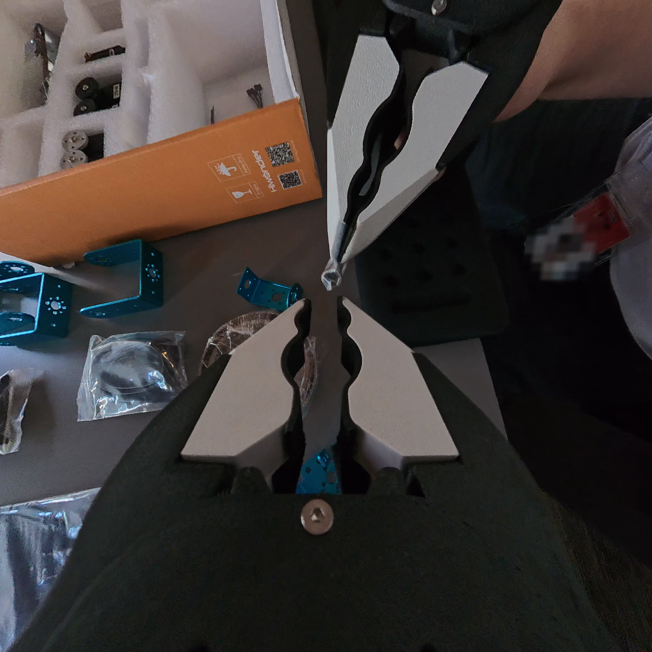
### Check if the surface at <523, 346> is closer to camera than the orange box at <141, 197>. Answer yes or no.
no

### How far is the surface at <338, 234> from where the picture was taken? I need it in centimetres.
15.0 centimetres from the camera.

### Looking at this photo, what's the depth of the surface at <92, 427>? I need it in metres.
Maybe 0.230 metres.

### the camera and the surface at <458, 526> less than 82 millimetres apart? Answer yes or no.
yes

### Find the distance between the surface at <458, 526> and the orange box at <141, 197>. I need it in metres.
roughly 0.267 metres

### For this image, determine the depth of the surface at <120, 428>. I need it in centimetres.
The surface at <120, 428> sits about 22.6 centimetres away.

